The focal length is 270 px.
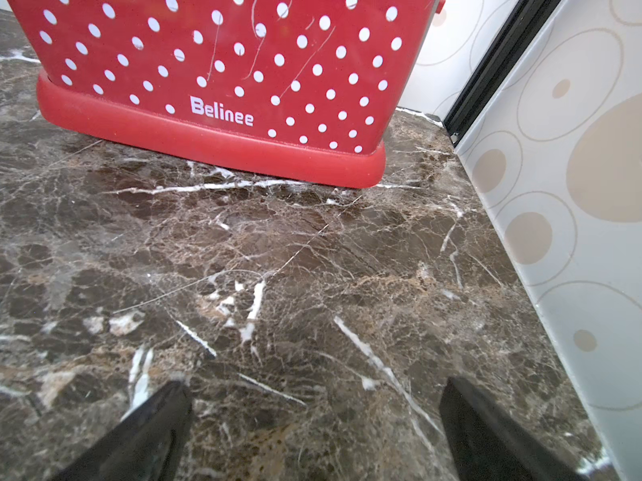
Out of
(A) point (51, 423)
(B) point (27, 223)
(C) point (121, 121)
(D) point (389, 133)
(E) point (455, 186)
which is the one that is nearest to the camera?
(A) point (51, 423)

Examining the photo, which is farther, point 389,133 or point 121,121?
point 389,133

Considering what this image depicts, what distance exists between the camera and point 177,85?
6.99 inches

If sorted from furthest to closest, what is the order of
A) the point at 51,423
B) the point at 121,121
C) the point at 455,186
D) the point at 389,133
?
the point at 389,133, the point at 455,186, the point at 121,121, the point at 51,423

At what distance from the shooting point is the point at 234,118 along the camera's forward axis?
194 mm

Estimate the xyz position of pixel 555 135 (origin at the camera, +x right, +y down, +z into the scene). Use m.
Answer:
(0.262, -0.110, 0.304)

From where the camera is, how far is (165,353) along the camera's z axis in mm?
147

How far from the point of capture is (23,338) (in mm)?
135

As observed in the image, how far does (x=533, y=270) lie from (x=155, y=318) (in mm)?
372

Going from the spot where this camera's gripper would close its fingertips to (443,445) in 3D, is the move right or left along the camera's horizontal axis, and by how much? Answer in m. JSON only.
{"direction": "right", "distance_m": 0.071}

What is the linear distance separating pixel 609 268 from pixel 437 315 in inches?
7.02

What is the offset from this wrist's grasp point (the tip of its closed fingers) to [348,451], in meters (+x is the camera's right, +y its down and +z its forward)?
(0.015, 0.054, 0.048)

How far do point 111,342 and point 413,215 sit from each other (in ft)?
0.81

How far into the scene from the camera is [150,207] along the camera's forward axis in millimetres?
196

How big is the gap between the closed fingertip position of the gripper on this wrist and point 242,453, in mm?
71

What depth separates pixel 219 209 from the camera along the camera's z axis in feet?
0.69

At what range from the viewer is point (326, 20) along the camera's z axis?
0.15 meters

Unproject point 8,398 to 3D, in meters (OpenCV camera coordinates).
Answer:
(-0.144, 0.068, 0.122)

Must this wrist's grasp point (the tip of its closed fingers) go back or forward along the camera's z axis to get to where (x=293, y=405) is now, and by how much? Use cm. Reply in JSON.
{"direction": "forward", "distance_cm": 5.4}

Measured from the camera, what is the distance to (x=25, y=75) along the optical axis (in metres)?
0.24

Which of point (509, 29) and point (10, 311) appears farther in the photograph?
point (509, 29)

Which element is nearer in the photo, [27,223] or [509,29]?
[27,223]

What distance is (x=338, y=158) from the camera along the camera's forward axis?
22.0 cm

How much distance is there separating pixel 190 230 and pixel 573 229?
1.183 feet

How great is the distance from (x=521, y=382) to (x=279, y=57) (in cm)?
26.0

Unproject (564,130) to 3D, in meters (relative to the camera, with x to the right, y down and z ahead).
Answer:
(0.264, -0.112, 0.295)

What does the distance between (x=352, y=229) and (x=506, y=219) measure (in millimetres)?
243
